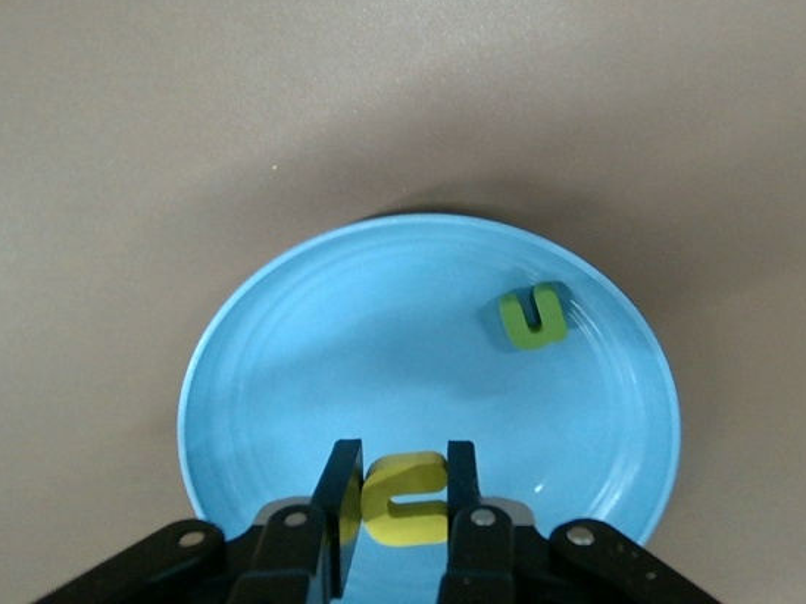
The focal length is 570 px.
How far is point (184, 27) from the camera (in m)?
0.204
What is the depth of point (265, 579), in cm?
9.1
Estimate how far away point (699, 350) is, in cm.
23.8
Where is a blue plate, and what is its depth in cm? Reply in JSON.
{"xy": [366, 335], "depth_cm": 23.2}
